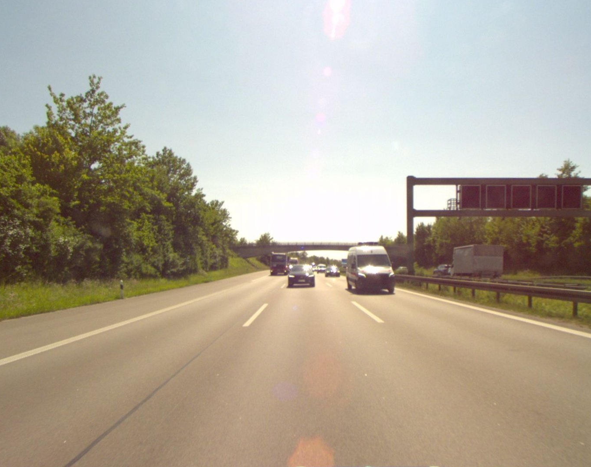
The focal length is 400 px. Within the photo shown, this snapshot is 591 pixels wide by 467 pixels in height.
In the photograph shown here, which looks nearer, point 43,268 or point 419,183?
point 43,268

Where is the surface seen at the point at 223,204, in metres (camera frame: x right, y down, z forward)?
(-13.38, -5.08, 74.43)

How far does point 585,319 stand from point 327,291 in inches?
571

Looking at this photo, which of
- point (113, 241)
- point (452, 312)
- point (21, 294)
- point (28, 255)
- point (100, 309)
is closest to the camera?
point (452, 312)

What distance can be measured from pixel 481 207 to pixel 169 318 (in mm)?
25793

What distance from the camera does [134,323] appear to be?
1199 centimetres

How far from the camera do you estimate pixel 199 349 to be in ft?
26.1

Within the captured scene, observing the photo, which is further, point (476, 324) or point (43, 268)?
point (43, 268)

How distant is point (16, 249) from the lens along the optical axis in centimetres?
1882

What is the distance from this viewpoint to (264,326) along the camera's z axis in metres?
10.8

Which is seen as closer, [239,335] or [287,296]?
[239,335]

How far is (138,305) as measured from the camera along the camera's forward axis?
17.7 m

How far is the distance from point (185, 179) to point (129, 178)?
21750 millimetres

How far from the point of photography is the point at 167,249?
132ft

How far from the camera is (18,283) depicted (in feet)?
64.1

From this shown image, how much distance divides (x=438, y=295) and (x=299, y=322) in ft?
32.8

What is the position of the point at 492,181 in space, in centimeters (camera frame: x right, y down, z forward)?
(1492, -387, 3032)

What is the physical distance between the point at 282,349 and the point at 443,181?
26309mm

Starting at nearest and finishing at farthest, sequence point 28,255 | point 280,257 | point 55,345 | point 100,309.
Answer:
point 55,345
point 100,309
point 28,255
point 280,257

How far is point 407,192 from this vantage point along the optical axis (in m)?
30.8

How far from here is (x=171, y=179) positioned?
156ft

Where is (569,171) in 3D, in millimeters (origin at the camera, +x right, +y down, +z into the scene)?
(34746, -7677, 50758)

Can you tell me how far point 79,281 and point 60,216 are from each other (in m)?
4.03
